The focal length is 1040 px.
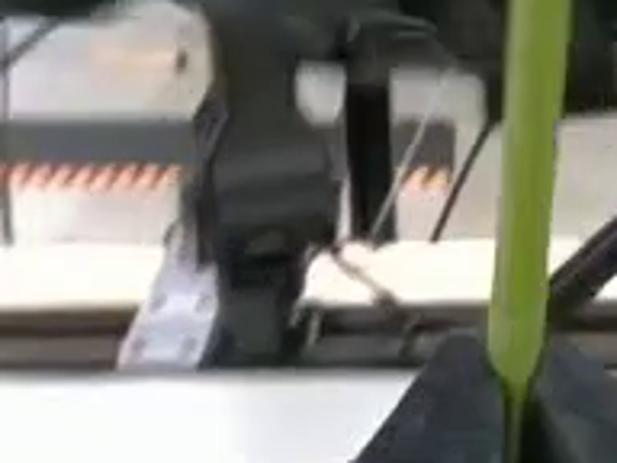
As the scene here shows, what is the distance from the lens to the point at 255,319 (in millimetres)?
628

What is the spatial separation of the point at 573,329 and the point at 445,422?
58.2 centimetres

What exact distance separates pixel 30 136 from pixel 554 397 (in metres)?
3.474

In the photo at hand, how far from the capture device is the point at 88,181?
309.5 cm

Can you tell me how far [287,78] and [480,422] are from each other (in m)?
0.482

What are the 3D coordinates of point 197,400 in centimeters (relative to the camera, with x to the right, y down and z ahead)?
(-6.2, 9.7, 61.0)

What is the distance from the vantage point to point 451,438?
0.081 m

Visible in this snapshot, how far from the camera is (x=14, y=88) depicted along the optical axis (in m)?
3.845

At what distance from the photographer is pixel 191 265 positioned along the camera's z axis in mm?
719

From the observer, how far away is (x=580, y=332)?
63.9 centimetres

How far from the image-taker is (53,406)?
2.021ft

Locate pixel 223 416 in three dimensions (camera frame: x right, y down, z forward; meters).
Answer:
(-0.047, 0.104, 0.596)

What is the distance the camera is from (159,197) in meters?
2.953

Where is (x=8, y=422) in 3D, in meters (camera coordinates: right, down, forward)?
(-0.168, 0.108, 0.607)

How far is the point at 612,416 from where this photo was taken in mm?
83
